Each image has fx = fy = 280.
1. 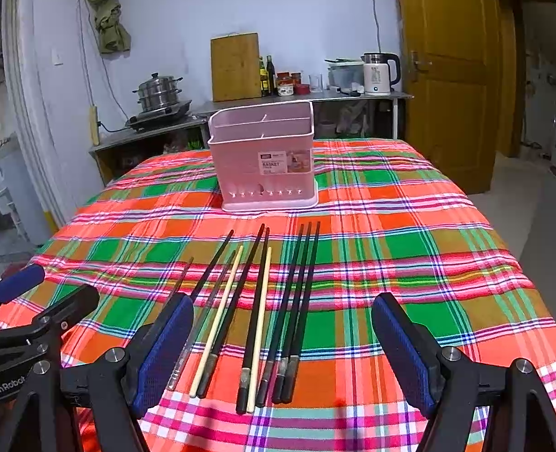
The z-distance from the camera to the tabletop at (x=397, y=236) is 31.3 cm.
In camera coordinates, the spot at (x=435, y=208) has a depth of 34.8 cm.
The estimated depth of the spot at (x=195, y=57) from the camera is 154.9 cm.
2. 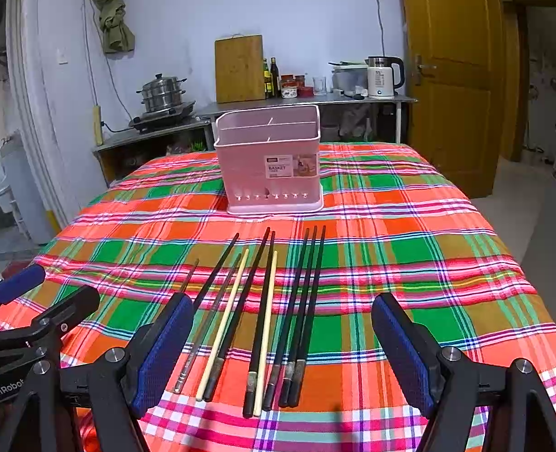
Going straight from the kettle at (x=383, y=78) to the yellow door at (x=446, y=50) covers 53.6 cm.
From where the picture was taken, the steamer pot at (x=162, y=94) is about 137.8 cm away.
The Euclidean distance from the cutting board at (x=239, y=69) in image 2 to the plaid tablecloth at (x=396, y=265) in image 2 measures 169.2 cm.
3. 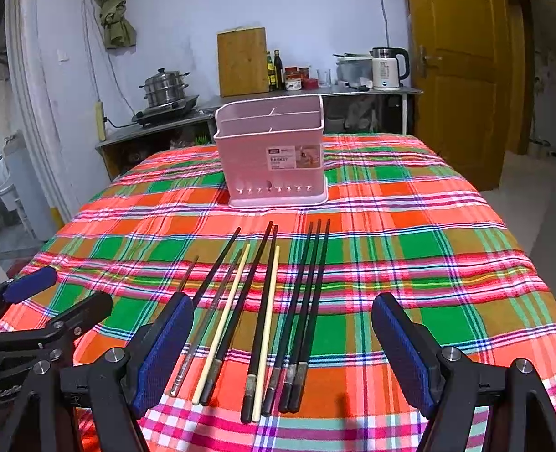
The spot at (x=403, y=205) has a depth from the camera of 35.2 cm.
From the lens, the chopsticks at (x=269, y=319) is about 23.1 cm away.
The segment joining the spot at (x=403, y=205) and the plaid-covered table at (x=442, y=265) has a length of 12.2 cm.
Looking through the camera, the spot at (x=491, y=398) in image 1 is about 5.5 cm away.
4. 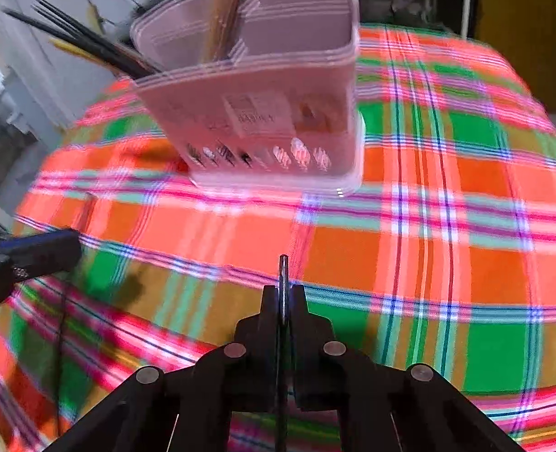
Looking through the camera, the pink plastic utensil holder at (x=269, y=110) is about 15.1 cm away.
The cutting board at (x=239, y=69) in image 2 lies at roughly 156.8 cm from the camera.
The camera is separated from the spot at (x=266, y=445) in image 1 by 14.3 cm.
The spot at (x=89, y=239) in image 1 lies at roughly 39.7 cm from the camera.
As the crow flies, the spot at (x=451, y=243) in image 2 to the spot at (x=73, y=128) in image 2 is 166.3 cm.
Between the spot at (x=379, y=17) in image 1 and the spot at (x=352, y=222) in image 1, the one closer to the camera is the spot at (x=352, y=222) in image 1.
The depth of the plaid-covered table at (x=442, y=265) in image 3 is 24.9 cm.
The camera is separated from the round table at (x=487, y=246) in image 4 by 14.9 cm.
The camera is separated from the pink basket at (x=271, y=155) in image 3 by 36.1 cm.
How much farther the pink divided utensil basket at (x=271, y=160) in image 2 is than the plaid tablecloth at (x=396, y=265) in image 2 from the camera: 9.0 cm.
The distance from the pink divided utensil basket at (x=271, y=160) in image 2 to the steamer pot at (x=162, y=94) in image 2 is 137.0 cm.
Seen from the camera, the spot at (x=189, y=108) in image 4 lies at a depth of 16.1 cm.
